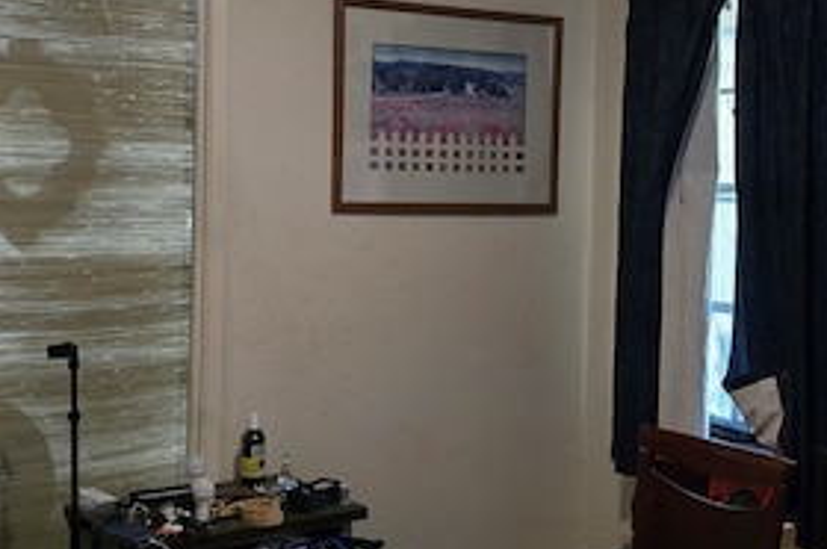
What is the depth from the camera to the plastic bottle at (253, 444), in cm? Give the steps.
Edge pixels: (252, 413), (252, 484)
True size parallel to the image plane ≈ 21.0 cm
Apparent size = 484 - 413 = 71 px
Focal length ≈ 1200 px
Depth = focal length * true size / apparent size = 1200 * 21.0 / 71 = 354.9 cm
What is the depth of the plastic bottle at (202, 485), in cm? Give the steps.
Edge pixels: (197, 455), (208, 522)
True size parallel to the image plane ≈ 18.5 cm
Apparent size = sqrt((208 - 197)^2 + (522 - 455)^2) = 68 px
Depth = focal length * true size / apparent size = 1200 * 18.5 / 68 = 326.5 cm
